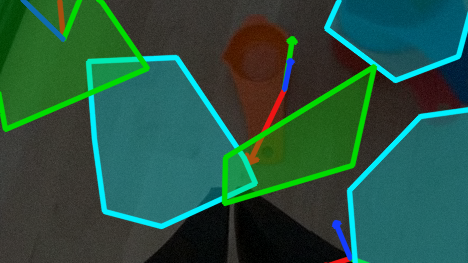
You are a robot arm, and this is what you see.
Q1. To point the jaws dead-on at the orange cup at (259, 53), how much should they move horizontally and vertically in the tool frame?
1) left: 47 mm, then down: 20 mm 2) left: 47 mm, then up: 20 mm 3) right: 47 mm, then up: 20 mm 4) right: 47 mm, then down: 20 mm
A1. 3

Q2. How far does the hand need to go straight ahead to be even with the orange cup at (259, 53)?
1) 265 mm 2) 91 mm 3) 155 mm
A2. 1

